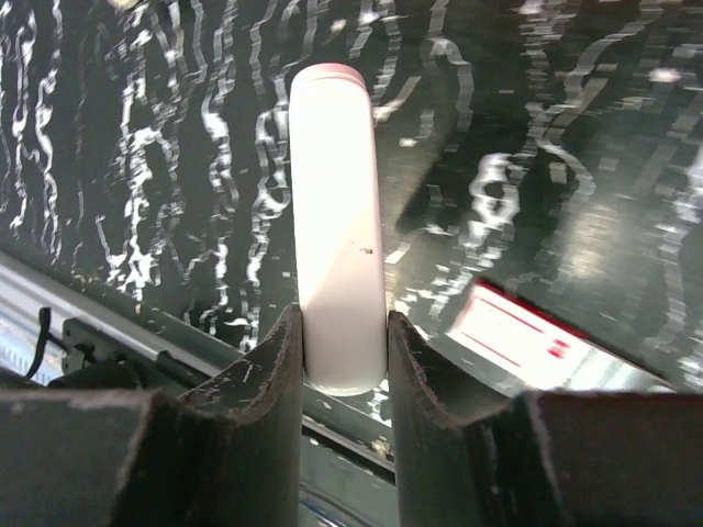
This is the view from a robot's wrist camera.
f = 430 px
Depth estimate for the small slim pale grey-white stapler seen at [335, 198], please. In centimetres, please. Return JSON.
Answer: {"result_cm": 13.3}
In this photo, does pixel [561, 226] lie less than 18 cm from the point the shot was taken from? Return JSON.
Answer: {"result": false}
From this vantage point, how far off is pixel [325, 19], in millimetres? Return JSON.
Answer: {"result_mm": 282}
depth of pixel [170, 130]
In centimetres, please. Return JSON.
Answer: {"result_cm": 35.4}
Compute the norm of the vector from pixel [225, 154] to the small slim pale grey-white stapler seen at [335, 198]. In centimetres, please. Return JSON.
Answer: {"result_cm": 23.3}
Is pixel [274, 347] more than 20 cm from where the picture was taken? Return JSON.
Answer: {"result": false}
